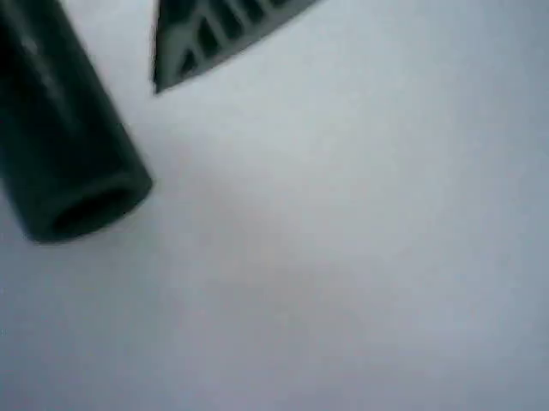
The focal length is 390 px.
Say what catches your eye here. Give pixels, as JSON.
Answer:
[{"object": "dark sleeve", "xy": [69, 163]}]

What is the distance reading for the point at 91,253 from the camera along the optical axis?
154 millimetres
